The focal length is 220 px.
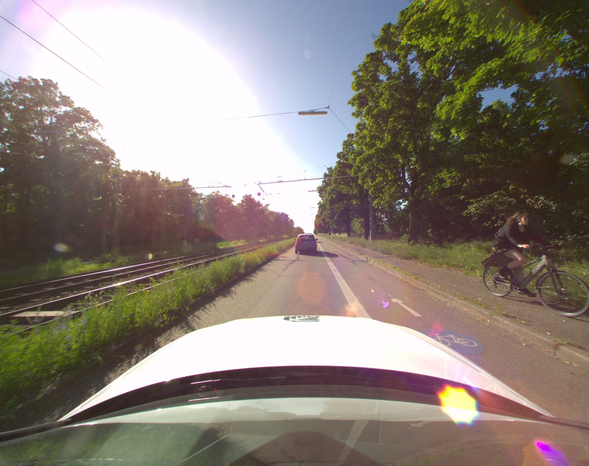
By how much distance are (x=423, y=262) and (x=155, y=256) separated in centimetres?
1623

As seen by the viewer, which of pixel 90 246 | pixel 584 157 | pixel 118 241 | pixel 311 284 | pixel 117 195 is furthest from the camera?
pixel 117 195

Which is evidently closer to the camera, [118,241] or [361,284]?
[361,284]

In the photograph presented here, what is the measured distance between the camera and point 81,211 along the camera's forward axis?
21.0m

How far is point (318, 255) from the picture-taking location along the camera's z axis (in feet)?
51.2

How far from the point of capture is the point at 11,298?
6613 mm

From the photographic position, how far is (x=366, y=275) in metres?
7.92

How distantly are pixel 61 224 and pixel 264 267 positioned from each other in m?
21.8

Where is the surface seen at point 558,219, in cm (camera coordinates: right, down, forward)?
(992, -48, 842)

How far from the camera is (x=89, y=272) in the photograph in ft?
32.7

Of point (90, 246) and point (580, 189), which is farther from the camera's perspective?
point (90, 246)

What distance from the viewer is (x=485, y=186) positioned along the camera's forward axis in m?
15.5

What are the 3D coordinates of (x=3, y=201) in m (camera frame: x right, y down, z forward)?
(-26.21, -2.64, 19.60)

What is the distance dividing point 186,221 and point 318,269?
48146 millimetres

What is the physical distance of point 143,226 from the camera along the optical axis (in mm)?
32052

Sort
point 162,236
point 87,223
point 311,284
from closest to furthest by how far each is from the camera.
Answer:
point 311,284
point 87,223
point 162,236

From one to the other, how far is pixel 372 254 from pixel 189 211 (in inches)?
1170

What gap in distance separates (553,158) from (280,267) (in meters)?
14.0

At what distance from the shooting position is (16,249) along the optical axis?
19.3m

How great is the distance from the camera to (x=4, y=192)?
17.9m

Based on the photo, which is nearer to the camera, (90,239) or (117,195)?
(90,239)

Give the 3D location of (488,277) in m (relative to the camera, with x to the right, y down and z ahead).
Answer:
(4.17, 0.99, 4.83)

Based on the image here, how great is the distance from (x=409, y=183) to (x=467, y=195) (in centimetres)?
550
